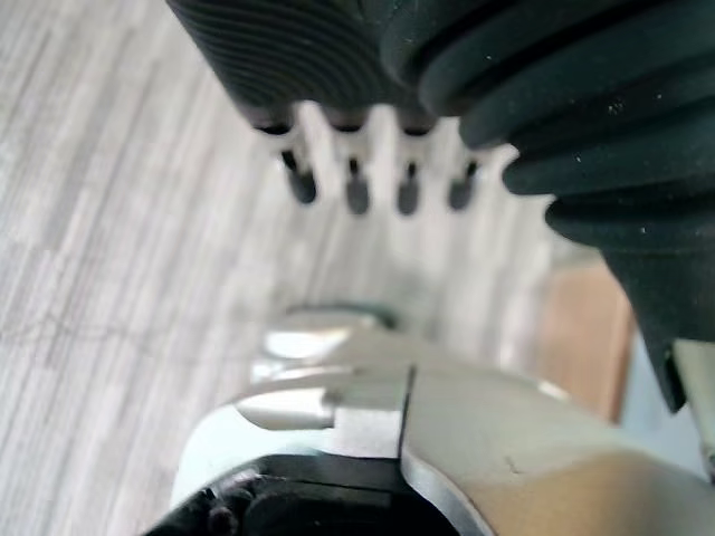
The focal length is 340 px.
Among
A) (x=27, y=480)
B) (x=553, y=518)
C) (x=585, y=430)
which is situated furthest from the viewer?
(x=27, y=480)

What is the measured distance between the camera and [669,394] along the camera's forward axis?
11.6cm

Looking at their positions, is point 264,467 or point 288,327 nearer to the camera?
point 264,467

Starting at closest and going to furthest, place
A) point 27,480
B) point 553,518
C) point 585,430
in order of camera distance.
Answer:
point 553,518
point 585,430
point 27,480

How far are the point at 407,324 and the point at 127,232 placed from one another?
0.465 meters

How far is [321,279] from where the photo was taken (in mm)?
550

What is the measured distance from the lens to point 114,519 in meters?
0.490

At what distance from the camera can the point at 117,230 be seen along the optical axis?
20.69 inches

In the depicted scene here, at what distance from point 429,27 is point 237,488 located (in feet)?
0.411

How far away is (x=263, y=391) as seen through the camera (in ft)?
0.402

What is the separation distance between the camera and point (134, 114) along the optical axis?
54.2cm

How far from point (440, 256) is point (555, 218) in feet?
1.658

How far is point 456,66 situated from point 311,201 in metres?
0.102

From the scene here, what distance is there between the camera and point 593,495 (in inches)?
2.58

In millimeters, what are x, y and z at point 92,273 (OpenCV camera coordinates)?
(-421, -8, 516)

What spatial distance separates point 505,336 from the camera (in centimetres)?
57.9

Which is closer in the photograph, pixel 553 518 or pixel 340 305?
pixel 553 518

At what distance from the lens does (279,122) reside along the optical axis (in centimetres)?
10.2

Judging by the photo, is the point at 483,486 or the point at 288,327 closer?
the point at 483,486

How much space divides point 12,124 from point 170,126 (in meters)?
0.241

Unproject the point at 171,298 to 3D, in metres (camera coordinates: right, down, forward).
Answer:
(-0.305, 0.032, 0.525)

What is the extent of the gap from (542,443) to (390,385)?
3.5cm

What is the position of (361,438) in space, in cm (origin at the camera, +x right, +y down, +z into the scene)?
(-0.1, 3.6, 7.6)
